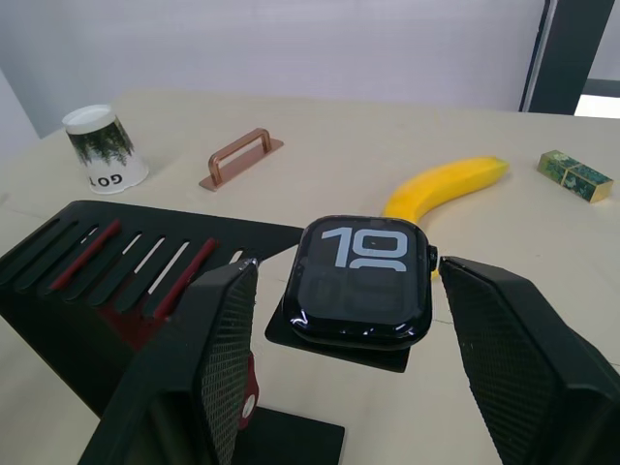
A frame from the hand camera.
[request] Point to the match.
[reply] Not in the image
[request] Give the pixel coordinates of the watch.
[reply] (363, 281)
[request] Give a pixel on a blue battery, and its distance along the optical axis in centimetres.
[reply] Blue battery not visible
